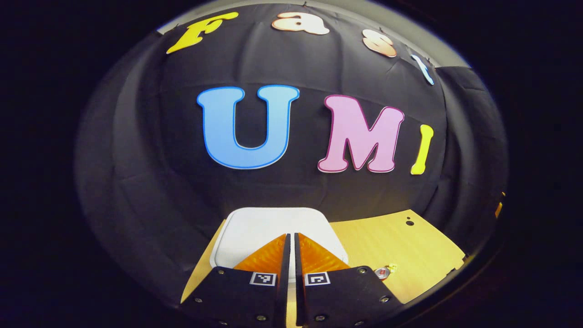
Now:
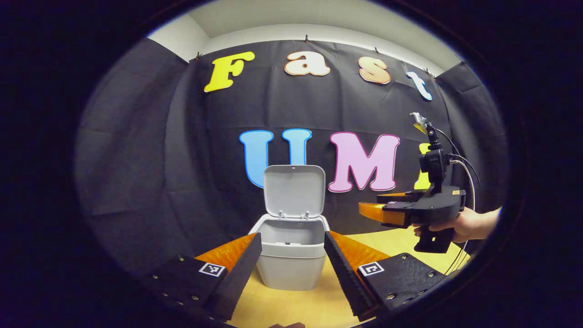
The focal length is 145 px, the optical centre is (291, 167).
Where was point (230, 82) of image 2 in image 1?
[199, 39]
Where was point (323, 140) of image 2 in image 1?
[314, 103]
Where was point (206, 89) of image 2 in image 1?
[168, 51]
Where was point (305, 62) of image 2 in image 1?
[299, 21]
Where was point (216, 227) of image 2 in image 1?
[179, 219]
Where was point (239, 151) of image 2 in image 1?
[197, 117]
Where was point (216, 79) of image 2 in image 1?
[184, 39]
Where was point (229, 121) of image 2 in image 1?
[188, 80]
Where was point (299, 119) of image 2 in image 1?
[283, 75]
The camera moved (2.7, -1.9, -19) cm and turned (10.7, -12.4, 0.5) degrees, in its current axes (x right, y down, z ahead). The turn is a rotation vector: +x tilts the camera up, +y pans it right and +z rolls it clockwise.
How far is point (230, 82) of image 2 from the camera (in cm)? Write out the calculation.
In image 1: (199, 39)
Lens distortion: too large to triangulate
Depth by eye ≈ 62.2 cm
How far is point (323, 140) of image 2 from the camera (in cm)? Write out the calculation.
In image 1: (314, 103)
Lens distortion: too large to triangulate
Depth by eye ≈ 63.8 cm
